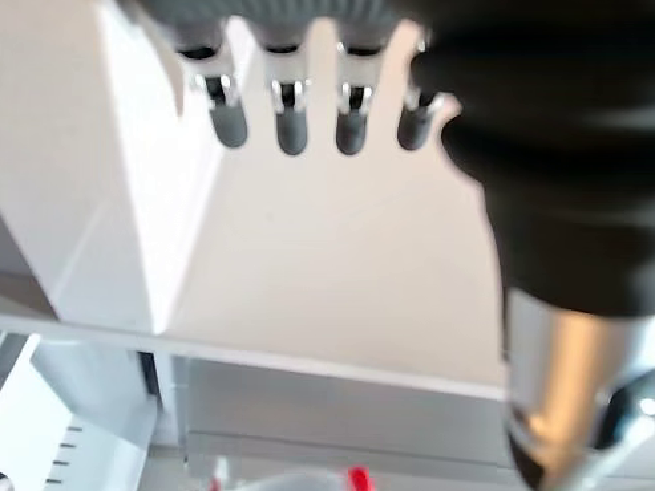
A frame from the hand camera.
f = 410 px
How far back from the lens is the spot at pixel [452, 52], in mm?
63 mm
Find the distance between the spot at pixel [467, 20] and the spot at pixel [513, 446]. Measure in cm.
9.6 cm
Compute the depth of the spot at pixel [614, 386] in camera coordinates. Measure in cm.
7.7 cm
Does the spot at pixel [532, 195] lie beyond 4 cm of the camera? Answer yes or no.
yes
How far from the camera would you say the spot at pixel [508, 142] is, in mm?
64 mm
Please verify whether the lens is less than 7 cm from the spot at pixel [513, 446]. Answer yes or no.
no
